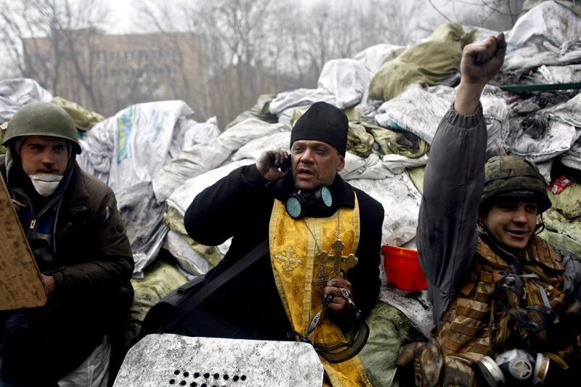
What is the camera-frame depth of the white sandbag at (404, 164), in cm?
299.8
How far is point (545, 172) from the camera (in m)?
2.852
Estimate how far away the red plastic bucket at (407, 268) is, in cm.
228.9
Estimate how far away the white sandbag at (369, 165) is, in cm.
290.8
